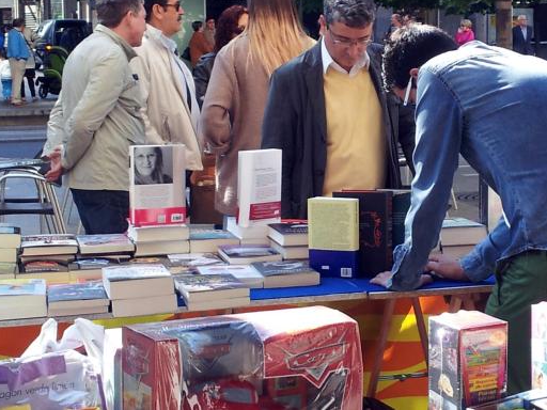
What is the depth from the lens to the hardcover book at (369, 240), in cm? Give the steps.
Edge pixels: (367, 190), (367, 280)
True span across the view: about 30.7 cm
Span in pixels = 280 - 190 = 90 px
Focal length: about 1140 px
Distance = focal length * true span / span in pixels = 1140 * 30.7 / 90 = 388.9 cm
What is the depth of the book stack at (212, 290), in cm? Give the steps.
Edge pixels: (175, 289), (250, 289)
True span across the view: about 23.6 cm
Span in pixels = 250 - 175 = 75 px
Distance = focal length * true span / span in pixels = 1140 * 23.6 / 75 = 358.7 cm
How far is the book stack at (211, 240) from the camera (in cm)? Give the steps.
Edge pixels: (188, 238), (239, 240)
True span across the view: about 18.9 cm
Span in pixels = sqrt((239 - 188)^2 + (240 - 238)^2) = 51 px
Distance = focal length * true span / span in pixels = 1140 * 18.9 / 51 = 422.5 cm
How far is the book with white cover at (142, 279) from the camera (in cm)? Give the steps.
Edge pixels: (103, 284), (173, 278)
True span across the view: about 22.0 cm
Span in pixels = sqrt((173 - 103)^2 + (284 - 278)^2) = 70 px
Distance = focal length * true span / span in pixels = 1140 * 22.0 / 70 = 358.3 cm
